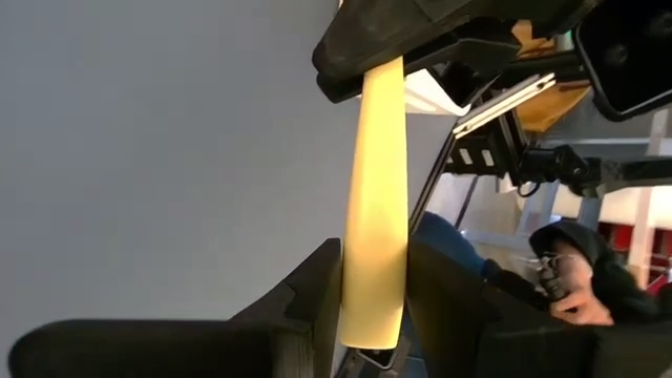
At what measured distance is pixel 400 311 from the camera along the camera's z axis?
9.9 centimetres

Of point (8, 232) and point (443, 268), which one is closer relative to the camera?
point (443, 268)

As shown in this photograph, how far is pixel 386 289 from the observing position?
9.6cm

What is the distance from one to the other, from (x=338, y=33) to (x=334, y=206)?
0.819 feet

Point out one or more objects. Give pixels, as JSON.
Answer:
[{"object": "person", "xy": [578, 284]}]

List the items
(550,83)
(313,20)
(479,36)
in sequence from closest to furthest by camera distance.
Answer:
(479,36), (313,20), (550,83)

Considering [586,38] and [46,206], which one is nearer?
[586,38]

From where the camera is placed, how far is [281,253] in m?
0.309

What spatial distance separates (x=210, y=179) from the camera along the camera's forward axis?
251mm

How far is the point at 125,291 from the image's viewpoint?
0.220 m

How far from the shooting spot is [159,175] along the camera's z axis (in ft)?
0.739

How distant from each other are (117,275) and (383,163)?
0.201m

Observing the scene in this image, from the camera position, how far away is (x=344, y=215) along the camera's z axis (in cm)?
36.3

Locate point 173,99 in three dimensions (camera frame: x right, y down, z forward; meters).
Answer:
(-0.111, -0.062, 0.226)

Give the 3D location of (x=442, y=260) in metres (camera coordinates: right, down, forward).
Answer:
(0.026, 0.017, 0.087)

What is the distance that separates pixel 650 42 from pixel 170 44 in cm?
24.9

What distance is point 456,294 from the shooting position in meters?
0.069

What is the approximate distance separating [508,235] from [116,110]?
233.3 cm
